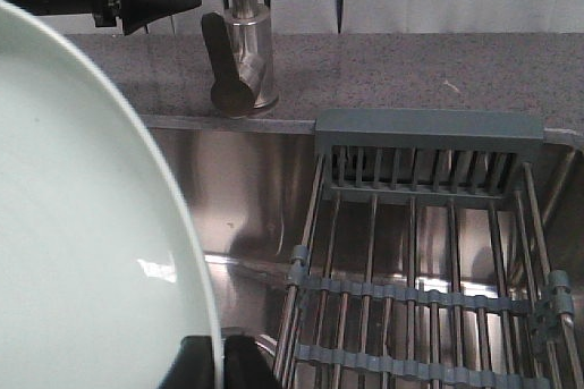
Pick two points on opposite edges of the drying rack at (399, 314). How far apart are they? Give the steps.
Real span ~ 18.5 cm
Opposite edges: (282, 312), (571, 318)
Span in the image = sqrt((571 - 282)**2 + (318 - 312)**2) = 289 px
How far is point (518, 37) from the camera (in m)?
0.597
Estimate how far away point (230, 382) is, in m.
0.098
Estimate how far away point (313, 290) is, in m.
0.493
